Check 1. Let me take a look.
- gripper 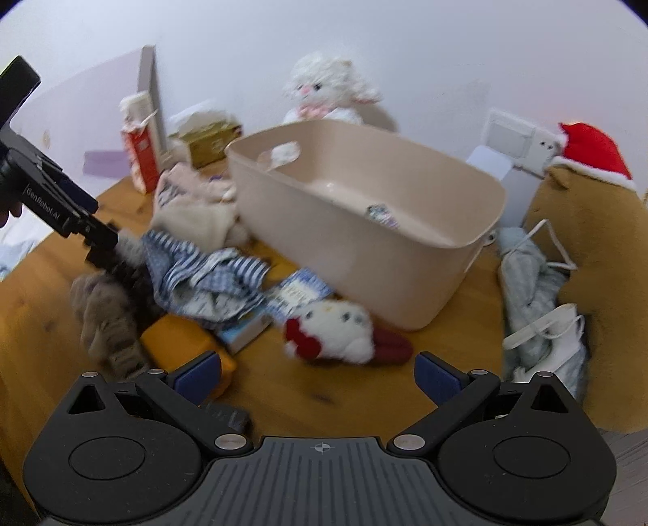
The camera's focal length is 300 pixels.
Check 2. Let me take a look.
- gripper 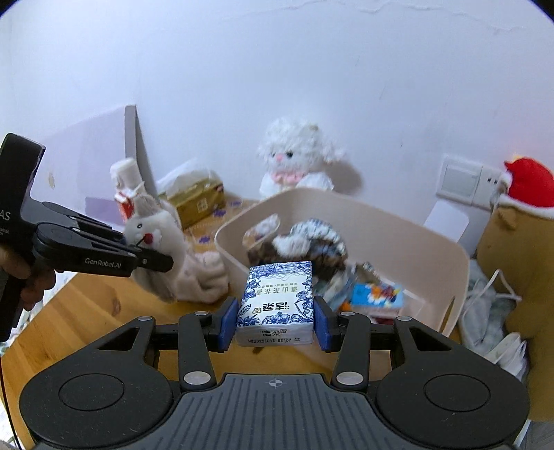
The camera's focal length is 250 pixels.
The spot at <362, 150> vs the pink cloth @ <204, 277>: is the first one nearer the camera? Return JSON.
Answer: {"answer": false}
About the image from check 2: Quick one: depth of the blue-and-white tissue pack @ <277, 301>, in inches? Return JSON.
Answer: {"answer_in": 5.3}
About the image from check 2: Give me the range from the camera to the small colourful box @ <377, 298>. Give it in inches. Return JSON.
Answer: {"answer_in": 11.3}
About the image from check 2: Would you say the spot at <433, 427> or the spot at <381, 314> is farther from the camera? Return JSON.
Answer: {"answer": "spot at <381, 314>"}
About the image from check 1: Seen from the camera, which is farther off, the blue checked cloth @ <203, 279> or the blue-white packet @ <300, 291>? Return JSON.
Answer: {"answer": "blue-white packet"}
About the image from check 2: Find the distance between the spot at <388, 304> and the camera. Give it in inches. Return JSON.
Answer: {"answer_in": 10.8}
